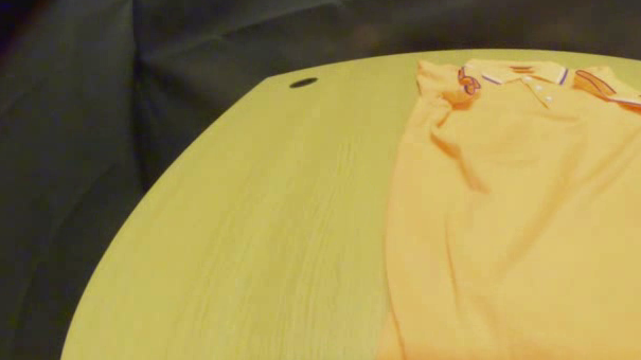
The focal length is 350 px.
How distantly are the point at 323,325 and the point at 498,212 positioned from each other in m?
0.152

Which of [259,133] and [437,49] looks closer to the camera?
[259,133]

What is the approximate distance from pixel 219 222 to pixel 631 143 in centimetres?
42.2

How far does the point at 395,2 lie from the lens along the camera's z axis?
73.9cm

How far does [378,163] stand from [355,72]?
1.346 feet

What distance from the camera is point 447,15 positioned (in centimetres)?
72.0

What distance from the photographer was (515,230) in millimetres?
199

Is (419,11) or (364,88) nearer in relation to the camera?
(364,88)

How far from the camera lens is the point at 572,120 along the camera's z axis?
0.308m

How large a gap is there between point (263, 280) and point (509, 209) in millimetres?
188

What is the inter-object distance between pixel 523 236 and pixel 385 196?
4.55 inches

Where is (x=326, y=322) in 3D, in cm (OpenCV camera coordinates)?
(-0.1, 9.2, 18.2)

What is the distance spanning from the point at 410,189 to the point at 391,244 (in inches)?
2.68

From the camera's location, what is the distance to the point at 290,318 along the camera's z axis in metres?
0.193

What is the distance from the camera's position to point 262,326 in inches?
7.63

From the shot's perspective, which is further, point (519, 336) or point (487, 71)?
point (487, 71)

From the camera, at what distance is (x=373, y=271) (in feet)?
0.671

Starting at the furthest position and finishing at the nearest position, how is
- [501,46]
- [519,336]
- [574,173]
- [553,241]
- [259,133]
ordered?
[501,46], [259,133], [574,173], [553,241], [519,336]

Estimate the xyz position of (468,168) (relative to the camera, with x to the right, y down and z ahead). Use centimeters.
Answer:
(12.5, -1.3, 27.0)

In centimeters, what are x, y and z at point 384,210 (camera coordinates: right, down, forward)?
(4.9, 2.6, 25.5)

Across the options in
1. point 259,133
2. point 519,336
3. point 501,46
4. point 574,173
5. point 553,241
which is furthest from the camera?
point 501,46

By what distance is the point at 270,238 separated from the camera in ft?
0.869

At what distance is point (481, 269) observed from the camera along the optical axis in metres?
0.181
